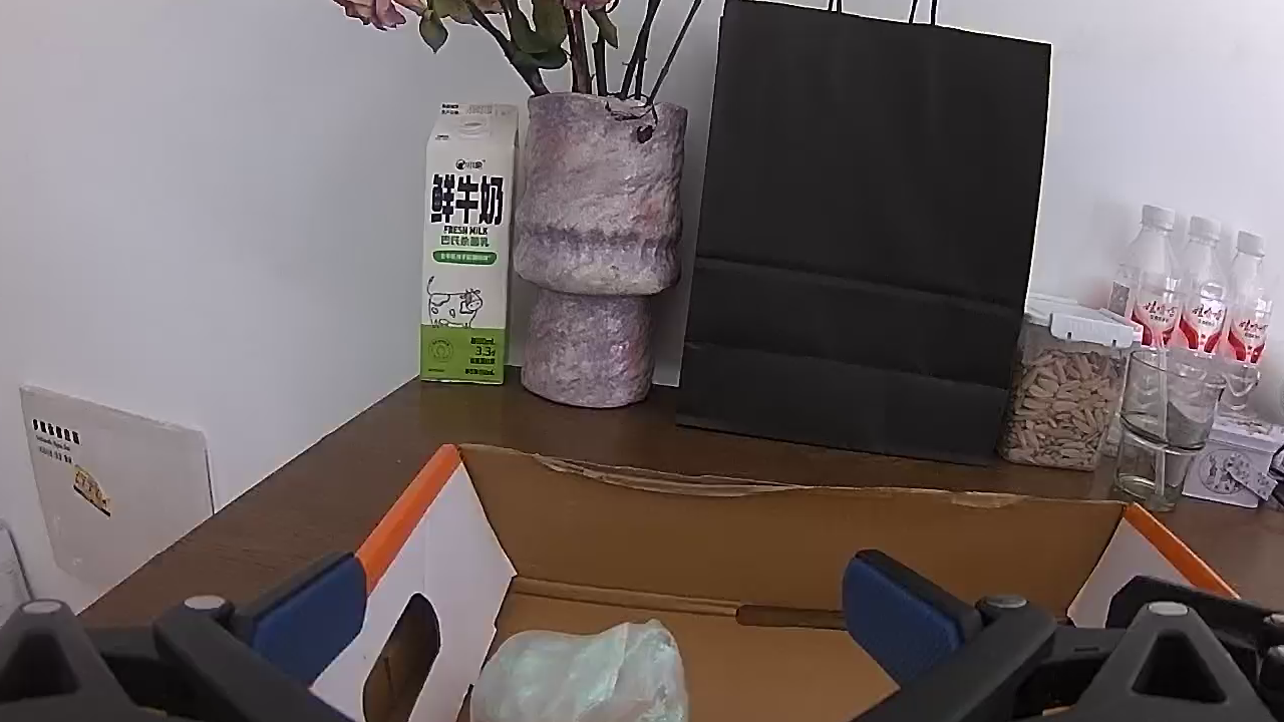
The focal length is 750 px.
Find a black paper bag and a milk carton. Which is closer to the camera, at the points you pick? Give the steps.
Black paper bag: pixel (863, 244), depth: about 52.1 cm
Milk carton: pixel (465, 249), depth: about 60.0 cm
Compare the depths: 52.1 < 60.0
Answer: black paper bag
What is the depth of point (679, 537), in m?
0.33
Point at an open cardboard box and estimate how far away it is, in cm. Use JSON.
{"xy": [772, 534], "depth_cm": 32.1}
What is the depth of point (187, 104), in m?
0.73
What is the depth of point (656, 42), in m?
0.59
